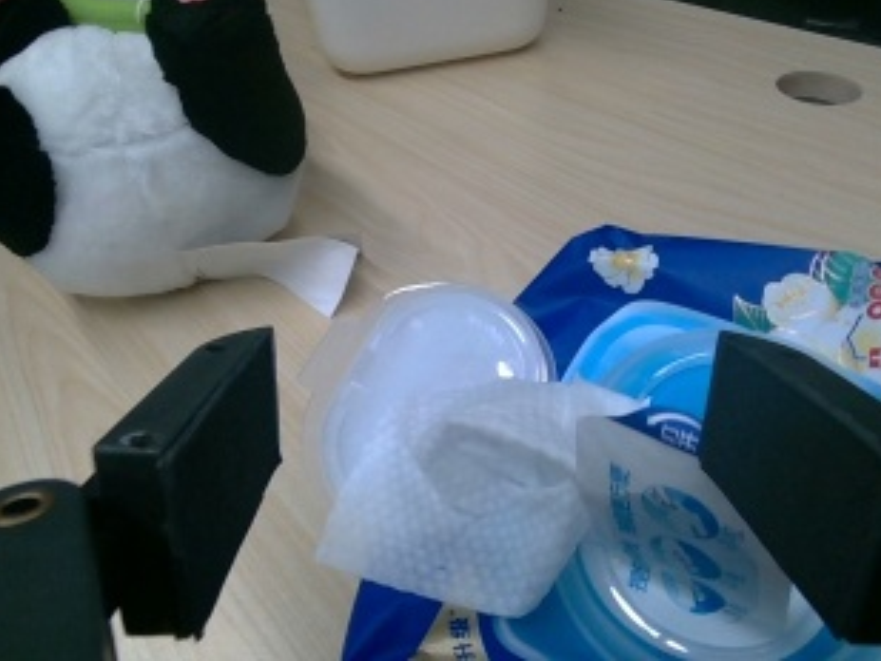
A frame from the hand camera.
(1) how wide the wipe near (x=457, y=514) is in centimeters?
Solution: Side to side, the width of the wipe near (x=457, y=514) is about 5.7 centimetres.
